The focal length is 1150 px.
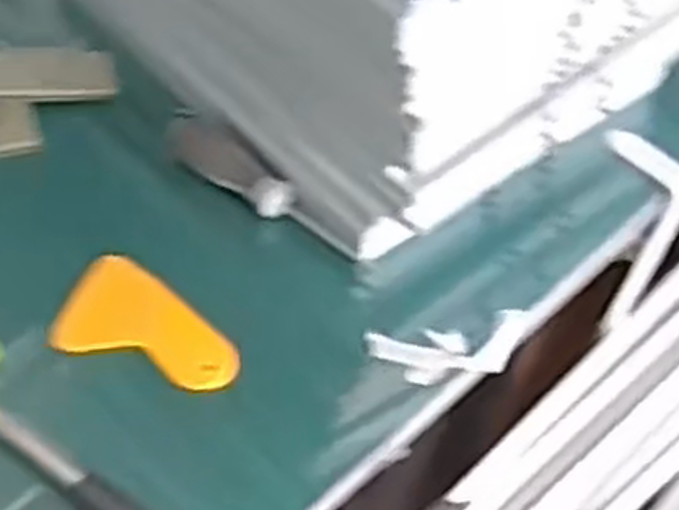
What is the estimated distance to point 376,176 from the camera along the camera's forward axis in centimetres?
64.1

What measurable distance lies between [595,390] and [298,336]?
0.697 feet

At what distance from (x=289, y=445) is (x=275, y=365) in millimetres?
61

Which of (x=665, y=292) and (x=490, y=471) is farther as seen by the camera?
(x=665, y=292)

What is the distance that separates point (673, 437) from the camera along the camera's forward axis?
32.57 inches

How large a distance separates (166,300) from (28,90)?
184mm

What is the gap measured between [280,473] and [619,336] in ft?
0.881

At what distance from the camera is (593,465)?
31.19 inches

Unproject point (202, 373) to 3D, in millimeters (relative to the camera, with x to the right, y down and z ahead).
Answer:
(-75, 65, 620)

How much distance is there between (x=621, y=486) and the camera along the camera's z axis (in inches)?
31.55

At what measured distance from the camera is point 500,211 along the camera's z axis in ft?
2.506

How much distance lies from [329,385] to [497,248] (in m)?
0.158

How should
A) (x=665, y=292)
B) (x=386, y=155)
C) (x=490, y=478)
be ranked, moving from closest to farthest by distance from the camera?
(x=386, y=155) → (x=490, y=478) → (x=665, y=292)

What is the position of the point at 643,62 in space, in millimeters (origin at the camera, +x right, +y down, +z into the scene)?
(202, -127, 792)

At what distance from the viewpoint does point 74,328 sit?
620 millimetres

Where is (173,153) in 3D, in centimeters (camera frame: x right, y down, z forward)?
(-10.4, -6.3, 71.5)

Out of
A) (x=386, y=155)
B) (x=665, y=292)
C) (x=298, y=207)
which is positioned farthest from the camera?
(x=665, y=292)

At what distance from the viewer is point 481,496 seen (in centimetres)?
76.6

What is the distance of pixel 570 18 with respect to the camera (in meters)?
0.626

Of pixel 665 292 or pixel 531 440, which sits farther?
pixel 665 292

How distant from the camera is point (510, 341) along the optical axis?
67.0 cm

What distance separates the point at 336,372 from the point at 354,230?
180mm
